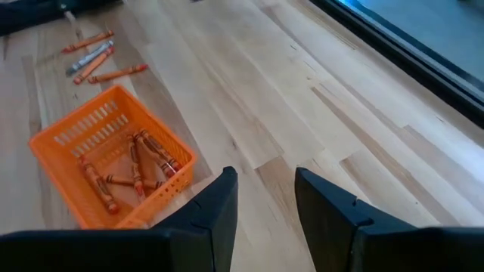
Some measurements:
Q1. Euclidean distance to the gripper's fingertips: which is smaller, that of the orange basket located at <88, 134> or that of the red-orange crayon located at <101, 57>? Name the object.
A1. the orange basket

Q2. Should the gripper move right or left so that it ends up farther from the grey crayon located at <86, 60>?
A2. right

Q3. Compared to the grey crayon located at <86, 60>, which way vertically is the orange basket located at <88, 134> in the image, down or up?
A3. down

Q4. Would the fingertips undershoot the level of the grey crayon located at <86, 60> were the gripper moved 8 inches forward along its axis?
A4. yes

